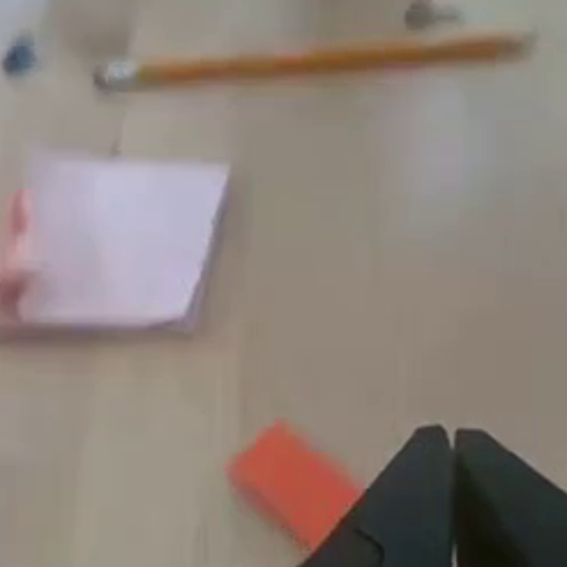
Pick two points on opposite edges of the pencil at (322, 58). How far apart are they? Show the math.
Physical size ~ 19.0 cm
Edge pixels: (95, 76), (532, 43)
Size in pixels = sqrt((532 - 95)**2 + (76 - 43)**2) = 438 px
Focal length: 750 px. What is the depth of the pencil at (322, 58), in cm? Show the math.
Depth = focal length * physical size / size in pixels = 750 * 19.0 / 438 = 32.5 cm
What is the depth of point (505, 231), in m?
0.26
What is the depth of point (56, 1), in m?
0.37
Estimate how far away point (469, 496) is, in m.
0.09
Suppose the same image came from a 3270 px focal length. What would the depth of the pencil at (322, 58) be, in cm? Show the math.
Depth = focal length * physical size / size in pixels = 3270 * 19.0 / 438 = 141.8 cm
